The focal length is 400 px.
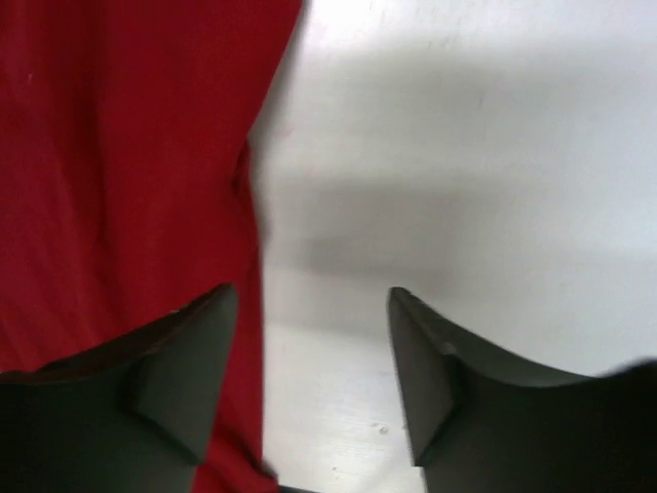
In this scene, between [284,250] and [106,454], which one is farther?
[284,250]

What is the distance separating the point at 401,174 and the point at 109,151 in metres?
0.126

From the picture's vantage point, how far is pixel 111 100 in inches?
6.33

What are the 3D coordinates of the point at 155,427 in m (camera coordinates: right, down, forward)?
(-0.036, 0.037, 0.084)

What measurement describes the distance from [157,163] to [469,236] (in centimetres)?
13.4

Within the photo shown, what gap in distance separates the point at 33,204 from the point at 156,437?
0.584ft

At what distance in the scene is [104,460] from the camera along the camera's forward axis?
0.220 feet

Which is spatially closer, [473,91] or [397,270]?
[473,91]

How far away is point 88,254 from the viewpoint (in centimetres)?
21.5

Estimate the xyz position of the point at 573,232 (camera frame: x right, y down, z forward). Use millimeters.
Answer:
(93, -8, 152)

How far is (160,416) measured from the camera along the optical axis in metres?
0.086

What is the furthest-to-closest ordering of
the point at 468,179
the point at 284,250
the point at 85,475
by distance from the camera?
the point at 284,250 → the point at 468,179 → the point at 85,475

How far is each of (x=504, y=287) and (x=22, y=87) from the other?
22.1 cm

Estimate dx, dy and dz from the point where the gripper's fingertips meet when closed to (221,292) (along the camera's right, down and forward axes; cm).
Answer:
(-3.0, -0.3, -1.3)

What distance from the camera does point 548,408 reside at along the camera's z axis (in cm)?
4.7

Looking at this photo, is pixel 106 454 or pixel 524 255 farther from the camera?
pixel 524 255

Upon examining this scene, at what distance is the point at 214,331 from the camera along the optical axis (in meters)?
0.127

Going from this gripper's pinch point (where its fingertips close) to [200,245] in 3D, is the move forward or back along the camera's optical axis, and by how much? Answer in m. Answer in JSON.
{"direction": "forward", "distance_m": 0.045}

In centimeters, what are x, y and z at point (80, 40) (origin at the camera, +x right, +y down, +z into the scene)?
(-9.5, -8.1, 15.2)

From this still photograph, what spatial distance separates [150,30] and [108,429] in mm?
135

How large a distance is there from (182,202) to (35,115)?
72 millimetres

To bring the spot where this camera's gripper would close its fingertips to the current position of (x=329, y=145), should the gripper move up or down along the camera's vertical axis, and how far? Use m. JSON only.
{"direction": "up", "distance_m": 0.057}

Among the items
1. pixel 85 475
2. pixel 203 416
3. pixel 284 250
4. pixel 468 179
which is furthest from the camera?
pixel 284 250

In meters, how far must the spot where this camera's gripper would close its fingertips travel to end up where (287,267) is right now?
0.049

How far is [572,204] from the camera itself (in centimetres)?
14.6

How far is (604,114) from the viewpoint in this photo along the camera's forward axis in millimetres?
126

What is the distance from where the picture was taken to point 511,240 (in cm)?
16.0
